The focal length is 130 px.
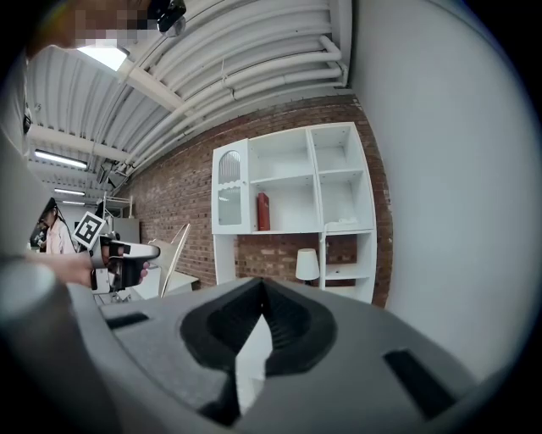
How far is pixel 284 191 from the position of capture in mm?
964

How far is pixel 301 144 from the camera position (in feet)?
2.82

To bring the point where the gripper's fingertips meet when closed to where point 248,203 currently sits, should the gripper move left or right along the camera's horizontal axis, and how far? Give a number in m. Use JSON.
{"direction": "left", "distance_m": 0.100}

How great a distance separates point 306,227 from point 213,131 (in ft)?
4.96

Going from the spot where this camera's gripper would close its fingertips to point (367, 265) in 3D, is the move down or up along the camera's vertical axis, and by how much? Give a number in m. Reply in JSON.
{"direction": "down", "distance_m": 0.223}

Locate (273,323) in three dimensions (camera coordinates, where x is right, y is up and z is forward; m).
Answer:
(0.006, -0.086, 0.086)

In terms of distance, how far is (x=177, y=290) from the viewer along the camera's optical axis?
957mm

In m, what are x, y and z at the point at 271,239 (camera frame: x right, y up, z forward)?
(0.042, -0.187, 1.043)

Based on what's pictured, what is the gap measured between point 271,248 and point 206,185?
37.75 inches

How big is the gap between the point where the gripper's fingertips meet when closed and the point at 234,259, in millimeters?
1032

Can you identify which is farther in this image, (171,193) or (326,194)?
(171,193)

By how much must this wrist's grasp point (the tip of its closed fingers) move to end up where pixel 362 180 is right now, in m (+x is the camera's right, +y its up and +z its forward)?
(0.558, 0.257, 0.510)

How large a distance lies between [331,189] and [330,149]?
32.4 cm

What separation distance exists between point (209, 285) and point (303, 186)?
1363mm

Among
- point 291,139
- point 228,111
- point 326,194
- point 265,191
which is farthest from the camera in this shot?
point 228,111

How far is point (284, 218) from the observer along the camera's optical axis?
957mm

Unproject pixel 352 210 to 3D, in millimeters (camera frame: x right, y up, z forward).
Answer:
(609, 43, 803)

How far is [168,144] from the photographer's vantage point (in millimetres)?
1385

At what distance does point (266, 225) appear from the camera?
0.85 meters

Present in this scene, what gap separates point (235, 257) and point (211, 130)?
1506 millimetres

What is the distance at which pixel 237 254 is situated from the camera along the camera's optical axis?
3.725 feet

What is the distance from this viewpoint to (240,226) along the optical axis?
77.4 cm

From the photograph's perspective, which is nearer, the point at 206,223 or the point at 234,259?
the point at 234,259

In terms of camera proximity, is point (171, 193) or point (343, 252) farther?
point (171, 193)

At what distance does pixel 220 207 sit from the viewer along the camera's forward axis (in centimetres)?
83.9

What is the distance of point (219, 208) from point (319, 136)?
836mm

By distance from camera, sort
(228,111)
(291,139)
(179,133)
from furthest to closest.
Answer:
(179,133) → (228,111) → (291,139)
